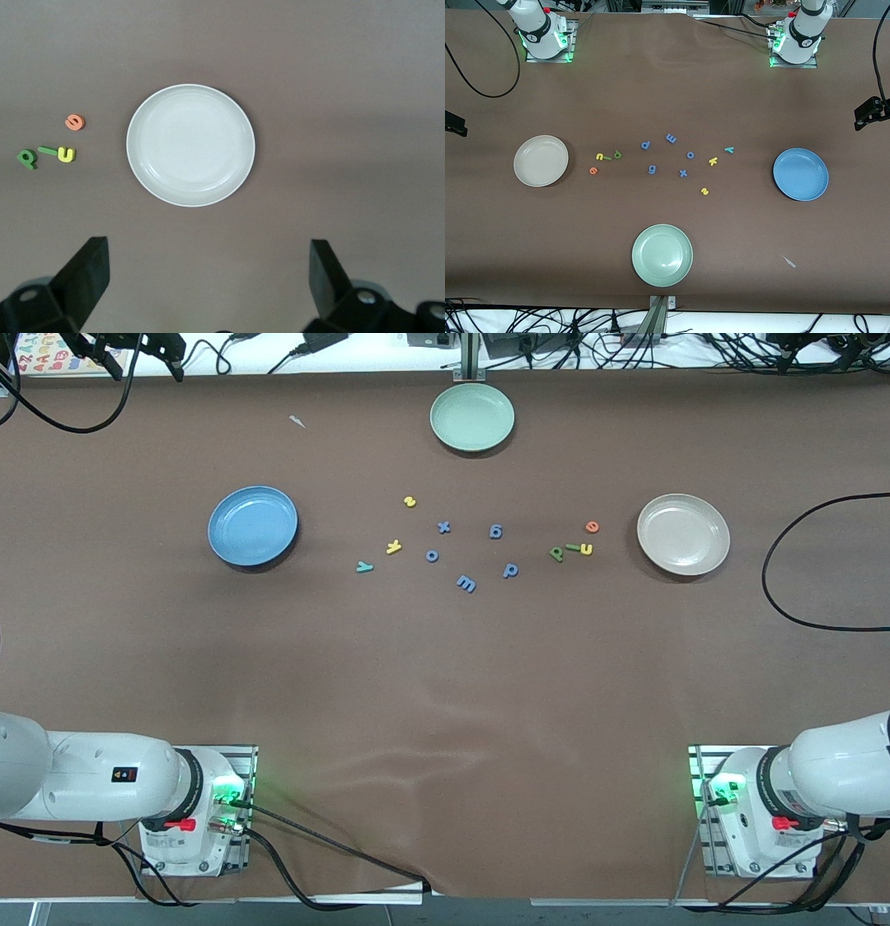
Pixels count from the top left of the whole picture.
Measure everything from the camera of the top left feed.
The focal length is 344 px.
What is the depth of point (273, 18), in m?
0.51
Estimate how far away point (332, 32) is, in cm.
51.6
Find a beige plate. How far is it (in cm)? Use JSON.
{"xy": [191, 145], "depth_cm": 55.2}
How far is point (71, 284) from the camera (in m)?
0.12
